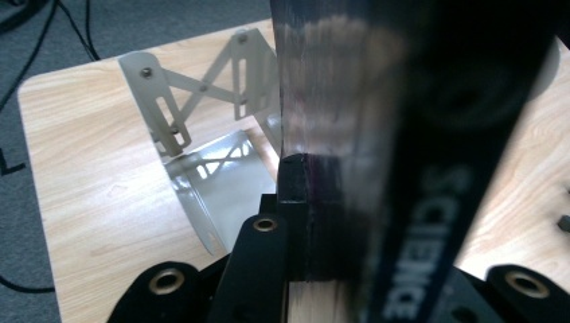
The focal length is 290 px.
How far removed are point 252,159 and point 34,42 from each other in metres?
1.231

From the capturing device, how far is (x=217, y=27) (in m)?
1.202

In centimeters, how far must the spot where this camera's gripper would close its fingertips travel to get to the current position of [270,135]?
25.4

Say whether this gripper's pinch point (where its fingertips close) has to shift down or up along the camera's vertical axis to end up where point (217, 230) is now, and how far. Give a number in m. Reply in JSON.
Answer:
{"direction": "down", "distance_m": 0.068}

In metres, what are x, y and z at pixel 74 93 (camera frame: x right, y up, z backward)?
(-0.260, 0.084, -0.357)

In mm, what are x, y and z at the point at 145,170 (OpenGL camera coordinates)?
(-161, -9, -335)

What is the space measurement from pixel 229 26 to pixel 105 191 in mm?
1074

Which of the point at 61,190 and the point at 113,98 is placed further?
the point at 113,98

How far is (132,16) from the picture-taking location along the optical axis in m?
1.171

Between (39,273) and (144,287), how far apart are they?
3.457ft

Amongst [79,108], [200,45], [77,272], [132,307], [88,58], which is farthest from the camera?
[88,58]

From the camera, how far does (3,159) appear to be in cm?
91.3

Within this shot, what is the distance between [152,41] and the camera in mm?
1140

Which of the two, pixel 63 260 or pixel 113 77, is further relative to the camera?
pixel 113 77

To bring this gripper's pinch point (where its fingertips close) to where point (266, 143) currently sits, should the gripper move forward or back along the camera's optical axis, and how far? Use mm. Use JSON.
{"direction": "forward", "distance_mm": 250}

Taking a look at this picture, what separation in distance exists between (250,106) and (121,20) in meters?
1.146

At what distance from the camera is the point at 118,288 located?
0.292 m

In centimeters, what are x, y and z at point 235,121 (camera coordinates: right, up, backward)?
(-6.2, 5.1, -36.7)

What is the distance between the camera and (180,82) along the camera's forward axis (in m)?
0.239

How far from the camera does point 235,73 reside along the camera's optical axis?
266 mm

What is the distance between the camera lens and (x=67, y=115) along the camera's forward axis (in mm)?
346

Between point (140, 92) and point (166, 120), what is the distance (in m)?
0.076

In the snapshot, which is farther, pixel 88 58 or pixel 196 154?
pixel 88 58

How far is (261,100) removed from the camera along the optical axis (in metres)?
0.319

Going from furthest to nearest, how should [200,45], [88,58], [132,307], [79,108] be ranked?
1. [88,58]
2. [200,45]
3. [79,108]
4. [132,307]

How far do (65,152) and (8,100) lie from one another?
3.171 ft

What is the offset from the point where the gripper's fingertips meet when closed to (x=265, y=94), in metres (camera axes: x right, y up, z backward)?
(-0.031, 0.079, -0.198)
